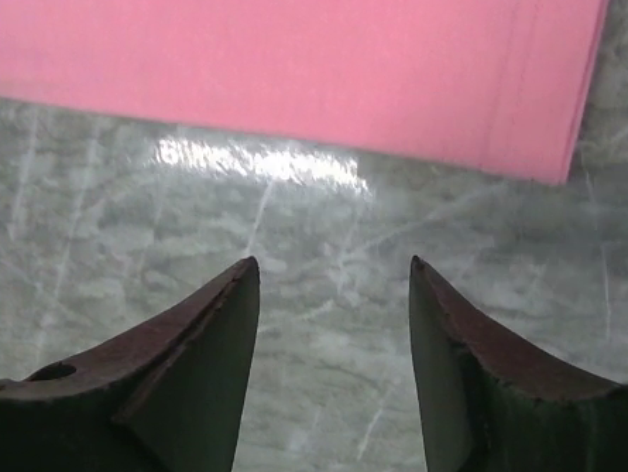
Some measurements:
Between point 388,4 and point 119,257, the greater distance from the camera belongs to point 119,257.
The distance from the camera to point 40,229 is 25.4 centimeters.
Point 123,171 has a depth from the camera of 22.7 centimeters.
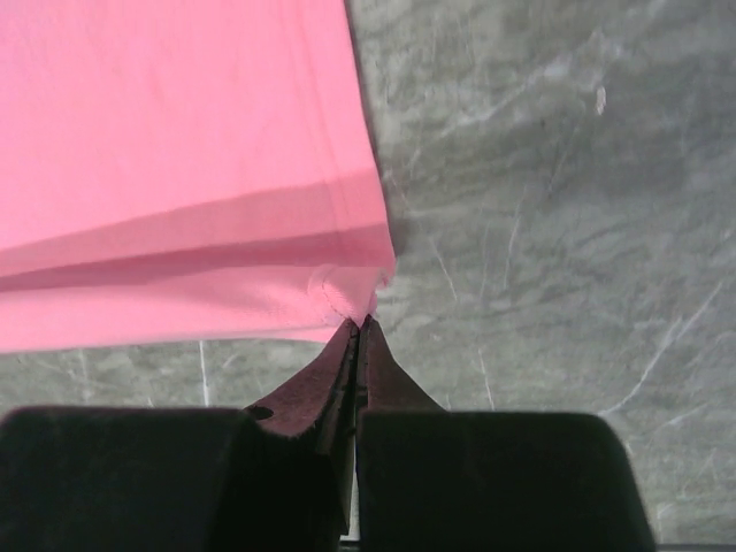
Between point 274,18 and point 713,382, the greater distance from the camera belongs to point 713,382.
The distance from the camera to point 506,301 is 21.3 centimeters.
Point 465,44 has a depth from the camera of 16.3 centimeters.
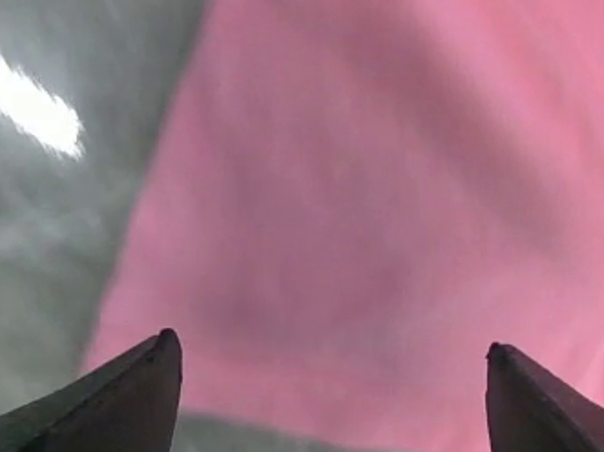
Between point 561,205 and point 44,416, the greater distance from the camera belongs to point 561,205.
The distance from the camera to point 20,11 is 17.8 centimeters.
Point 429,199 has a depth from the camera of 20.8 centimeters.
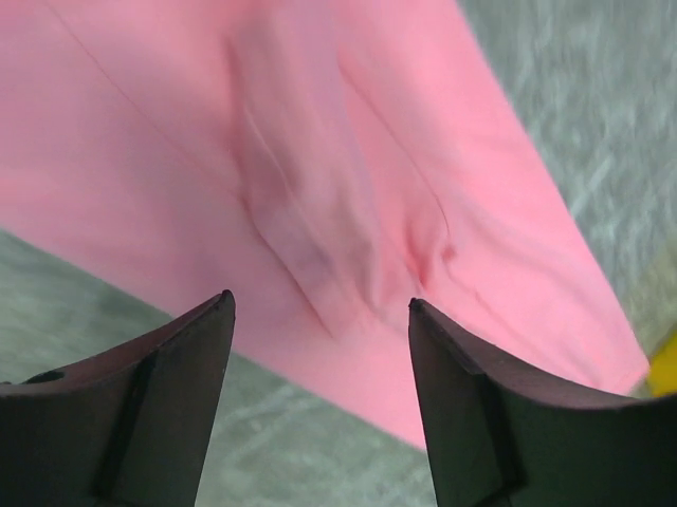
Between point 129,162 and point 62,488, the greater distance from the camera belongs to point 129,162.
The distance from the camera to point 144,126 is 16.6 centimeters.
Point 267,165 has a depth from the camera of 19.4 centimeters.
